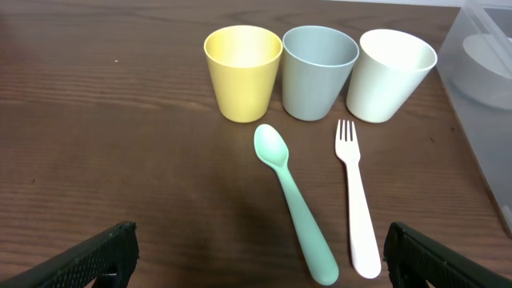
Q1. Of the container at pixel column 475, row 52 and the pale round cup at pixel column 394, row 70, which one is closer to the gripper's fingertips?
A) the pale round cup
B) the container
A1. A

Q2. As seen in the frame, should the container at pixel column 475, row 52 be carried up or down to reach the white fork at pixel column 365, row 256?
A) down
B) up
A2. A

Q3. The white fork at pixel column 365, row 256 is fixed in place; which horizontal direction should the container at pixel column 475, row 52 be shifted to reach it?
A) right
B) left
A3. B

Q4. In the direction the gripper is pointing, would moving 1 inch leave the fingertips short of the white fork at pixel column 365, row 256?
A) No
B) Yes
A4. B

